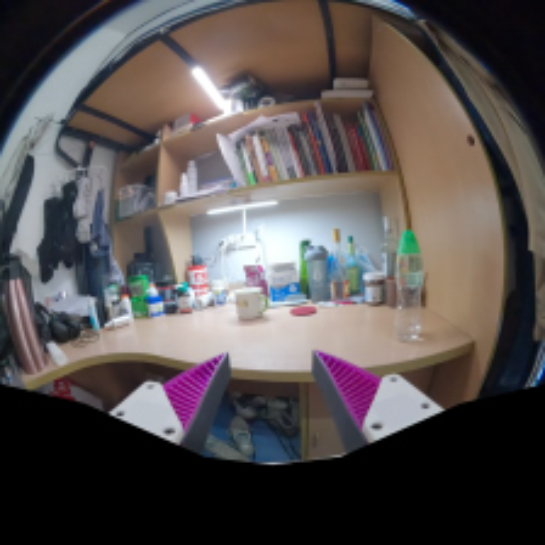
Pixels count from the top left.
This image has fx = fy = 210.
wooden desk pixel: 256,349
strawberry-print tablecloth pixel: Can't see any strawberry-print tablecloth.
